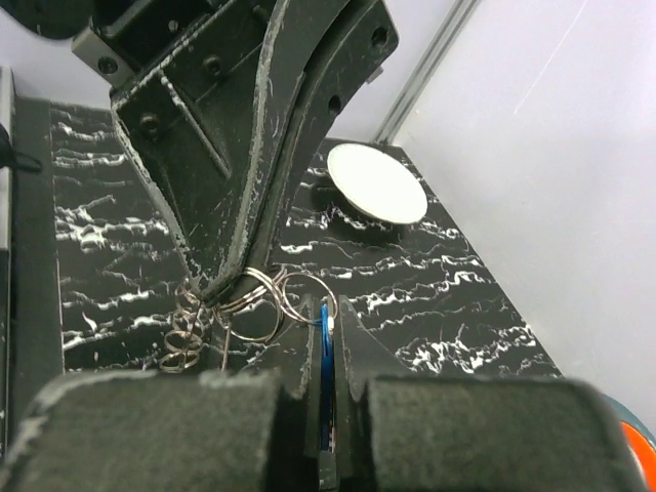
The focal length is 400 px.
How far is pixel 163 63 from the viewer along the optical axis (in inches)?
5.17

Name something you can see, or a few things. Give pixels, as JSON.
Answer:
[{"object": "keyring", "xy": [256, 302]}]

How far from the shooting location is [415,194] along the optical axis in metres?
0.776

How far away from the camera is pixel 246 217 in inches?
4.34

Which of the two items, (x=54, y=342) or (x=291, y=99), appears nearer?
(x=291, y=99)

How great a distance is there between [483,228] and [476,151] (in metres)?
0.154

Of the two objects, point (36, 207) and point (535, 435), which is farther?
point (36, 207)

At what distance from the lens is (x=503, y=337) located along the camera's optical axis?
673 mm

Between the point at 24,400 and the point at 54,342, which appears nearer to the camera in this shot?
the point at 24,400

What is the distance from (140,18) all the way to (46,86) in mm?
638

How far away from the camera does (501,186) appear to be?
29.76 inches

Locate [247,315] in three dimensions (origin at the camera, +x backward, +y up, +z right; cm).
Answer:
(-49.0, -7.9, -10.3)

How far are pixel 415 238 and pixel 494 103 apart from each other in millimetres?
298

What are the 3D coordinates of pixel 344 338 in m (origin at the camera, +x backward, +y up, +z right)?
(-0.099, -0.022, 0.003)

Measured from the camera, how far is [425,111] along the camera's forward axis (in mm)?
898

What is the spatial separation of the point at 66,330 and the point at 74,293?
0.043 meters

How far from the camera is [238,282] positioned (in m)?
0.110

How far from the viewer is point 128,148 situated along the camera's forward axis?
130 mm
